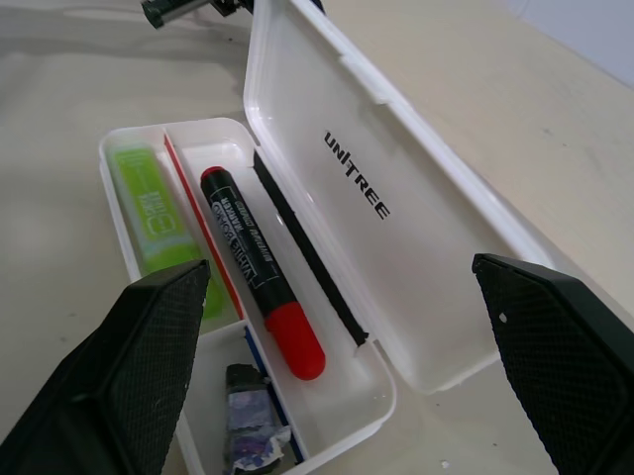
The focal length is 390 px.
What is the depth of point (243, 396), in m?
0.168
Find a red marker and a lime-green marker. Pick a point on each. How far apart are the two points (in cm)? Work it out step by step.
Red marker: at (284, 319), depth ≈ 18.4 cm
Lime-green marker: at (165, 244), depth ≈ 19.7 cm
Difference across the image ≈ 7.0 cm
Depth difference = 19.7 − 18.4 = 1.3 cm
Straight-line distance = √(difference across the image² + depth difference²) = √(7.0² + 1.3²) = 7.1 cm
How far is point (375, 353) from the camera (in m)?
0.187
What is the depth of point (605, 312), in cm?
6.6
